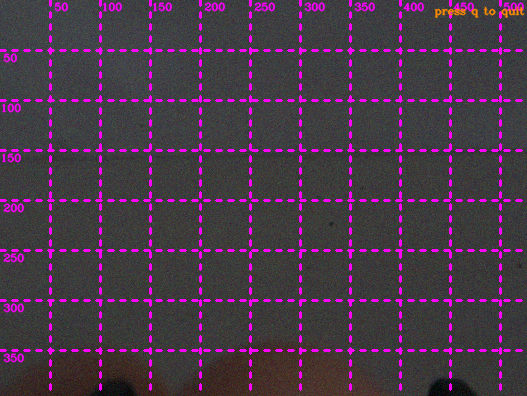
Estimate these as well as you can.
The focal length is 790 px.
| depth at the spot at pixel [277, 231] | 264 mm |
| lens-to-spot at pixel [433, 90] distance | 252 mm |
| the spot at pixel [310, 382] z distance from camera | 99 mm |
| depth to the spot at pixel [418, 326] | 209 mm |
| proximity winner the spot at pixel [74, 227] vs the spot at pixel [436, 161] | the spot at pixel [436, 161] |
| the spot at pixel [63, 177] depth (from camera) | 350 mm |
